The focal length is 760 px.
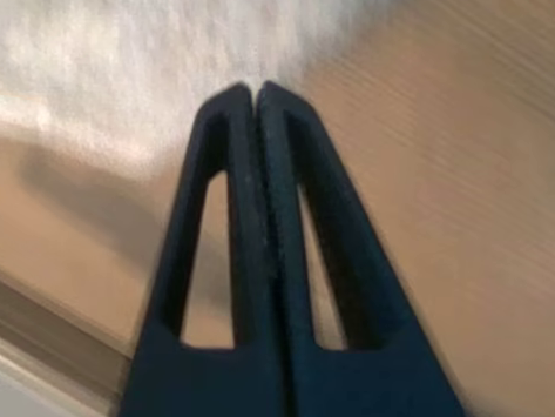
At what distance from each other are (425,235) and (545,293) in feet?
0.162

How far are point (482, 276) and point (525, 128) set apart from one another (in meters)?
0.106

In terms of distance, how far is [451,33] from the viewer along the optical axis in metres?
0.200

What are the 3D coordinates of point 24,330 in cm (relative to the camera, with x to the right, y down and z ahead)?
(-23.6, 11.3, 69.1)

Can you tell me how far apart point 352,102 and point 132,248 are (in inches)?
10.77

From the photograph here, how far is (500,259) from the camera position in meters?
0.296

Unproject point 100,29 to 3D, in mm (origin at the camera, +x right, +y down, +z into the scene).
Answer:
(-62, -62, 254)

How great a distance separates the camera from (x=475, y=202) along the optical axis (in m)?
0.270

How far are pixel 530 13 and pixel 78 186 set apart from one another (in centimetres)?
30.5

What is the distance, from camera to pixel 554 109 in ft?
0.692

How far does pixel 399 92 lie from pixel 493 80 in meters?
0.030

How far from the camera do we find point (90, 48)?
0.881ft

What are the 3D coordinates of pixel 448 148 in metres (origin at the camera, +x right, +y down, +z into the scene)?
(0.054, -0.019, 0.248)

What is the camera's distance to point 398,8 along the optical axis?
19.9 cm

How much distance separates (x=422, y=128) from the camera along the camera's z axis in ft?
0.798

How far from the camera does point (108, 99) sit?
0.300 m

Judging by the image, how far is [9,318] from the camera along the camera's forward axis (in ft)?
2.256
